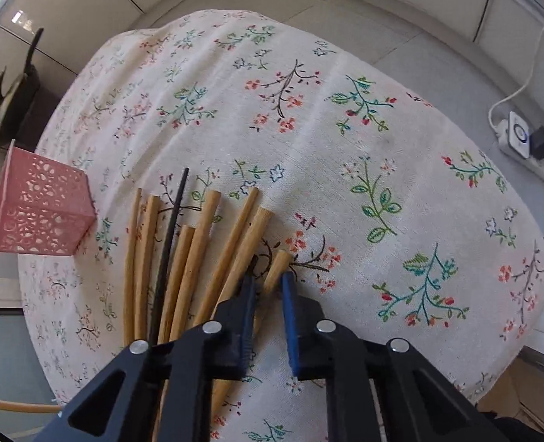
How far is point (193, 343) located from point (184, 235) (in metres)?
0.081

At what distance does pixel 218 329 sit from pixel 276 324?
0.178 feet

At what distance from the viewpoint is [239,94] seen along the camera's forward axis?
15.0cm

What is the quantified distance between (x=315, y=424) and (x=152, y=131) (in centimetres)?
24.0

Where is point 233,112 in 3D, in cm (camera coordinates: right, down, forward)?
(-2.6, -7.4, 14.9)

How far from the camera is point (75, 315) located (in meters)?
0.177

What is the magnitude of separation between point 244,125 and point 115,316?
182mm

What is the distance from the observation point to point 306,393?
0.351 ft

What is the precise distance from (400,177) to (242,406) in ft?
0.539

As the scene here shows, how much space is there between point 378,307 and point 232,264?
83 mm

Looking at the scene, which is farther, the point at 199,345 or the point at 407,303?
the point at 407,303

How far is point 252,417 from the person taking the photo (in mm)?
112

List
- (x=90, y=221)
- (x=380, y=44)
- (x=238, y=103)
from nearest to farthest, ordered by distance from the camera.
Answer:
(x=238, y=103) < (x=90, y=221) < (x=380, y=44)

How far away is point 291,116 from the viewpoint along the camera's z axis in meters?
0.136

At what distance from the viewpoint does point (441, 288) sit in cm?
9.6

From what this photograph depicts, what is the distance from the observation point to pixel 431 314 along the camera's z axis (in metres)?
0.096

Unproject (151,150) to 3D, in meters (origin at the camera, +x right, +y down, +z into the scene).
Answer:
(-0.095, -0.056, 0.165)

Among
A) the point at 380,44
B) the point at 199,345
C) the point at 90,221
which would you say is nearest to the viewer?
the point at 199,345

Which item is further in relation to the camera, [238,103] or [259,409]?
[238,103]

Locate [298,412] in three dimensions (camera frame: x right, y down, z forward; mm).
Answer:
(16, 112, 105)

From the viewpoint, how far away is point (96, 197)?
0.185 meters

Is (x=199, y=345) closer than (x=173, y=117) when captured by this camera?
Yes

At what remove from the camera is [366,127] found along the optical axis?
120 millimetres
